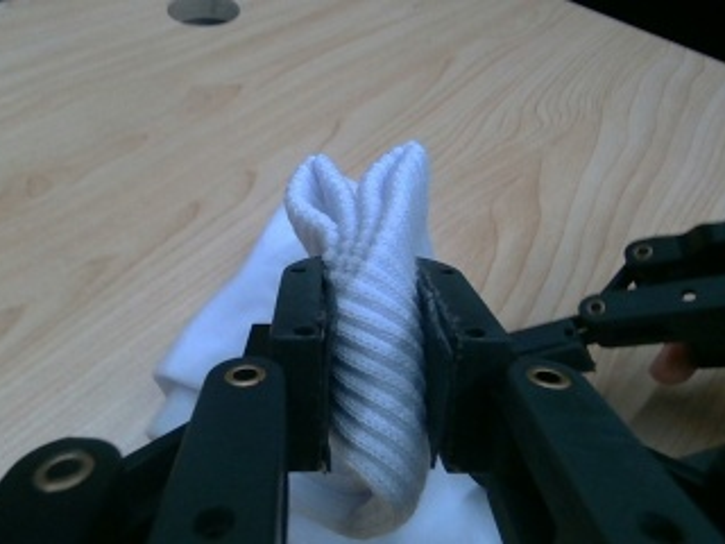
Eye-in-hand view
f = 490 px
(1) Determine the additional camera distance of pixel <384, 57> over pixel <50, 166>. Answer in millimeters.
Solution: 105 mm.
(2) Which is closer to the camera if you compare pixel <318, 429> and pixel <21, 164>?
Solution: Pixel <318, 429>.
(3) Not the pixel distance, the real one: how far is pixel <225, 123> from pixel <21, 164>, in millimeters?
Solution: 101 mm.
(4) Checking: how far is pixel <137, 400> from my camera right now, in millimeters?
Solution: 160 mm.
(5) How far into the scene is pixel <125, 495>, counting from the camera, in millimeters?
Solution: 58 mm.
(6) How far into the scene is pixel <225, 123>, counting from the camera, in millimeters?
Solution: 259 mm.
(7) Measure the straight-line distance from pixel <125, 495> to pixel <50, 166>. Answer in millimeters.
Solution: 216 mm.
